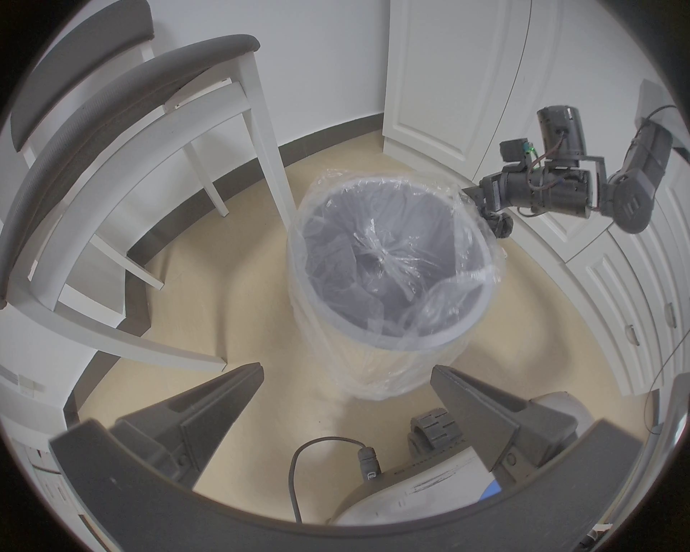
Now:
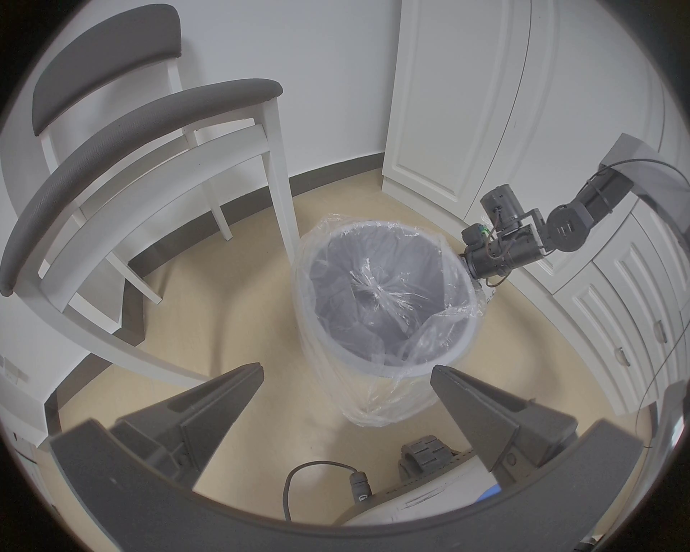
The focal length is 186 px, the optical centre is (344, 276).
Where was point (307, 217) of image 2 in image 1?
[303, 184]
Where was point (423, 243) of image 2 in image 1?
[433, 203]
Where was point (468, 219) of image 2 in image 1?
[477, 179]
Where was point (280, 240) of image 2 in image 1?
[277, 211]
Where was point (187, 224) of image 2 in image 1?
[181, 205]
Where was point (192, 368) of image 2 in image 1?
[198, 350]
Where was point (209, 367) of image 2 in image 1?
[215, 347]
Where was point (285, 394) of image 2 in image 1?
[291, 368]
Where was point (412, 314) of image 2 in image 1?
[419, 281]
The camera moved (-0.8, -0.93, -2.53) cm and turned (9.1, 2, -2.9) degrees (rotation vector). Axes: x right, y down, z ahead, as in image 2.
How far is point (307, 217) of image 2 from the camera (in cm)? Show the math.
Same point in image 1: (303, 184)
Lens distortion: too large to triangulate
Depth ≈ 68.1 cm
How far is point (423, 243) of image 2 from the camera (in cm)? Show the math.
Same point in image 1: (433, 203)
Lens distortion: too large to triangulate
Depth ≈ 27.3 cm
